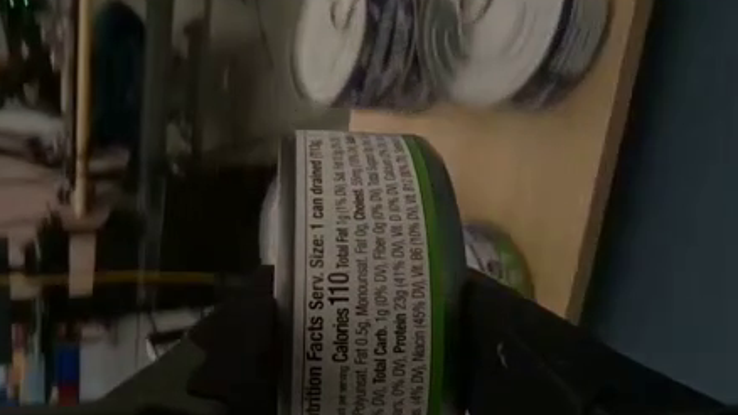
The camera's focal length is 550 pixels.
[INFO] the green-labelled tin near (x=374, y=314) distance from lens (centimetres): 9.0
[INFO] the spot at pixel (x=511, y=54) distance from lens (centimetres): 24.0
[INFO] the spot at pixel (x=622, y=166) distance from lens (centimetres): 28.1
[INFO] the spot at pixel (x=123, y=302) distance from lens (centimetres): 275.1
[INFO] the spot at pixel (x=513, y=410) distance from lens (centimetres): 7.7
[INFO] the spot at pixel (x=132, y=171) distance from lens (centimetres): 259.8
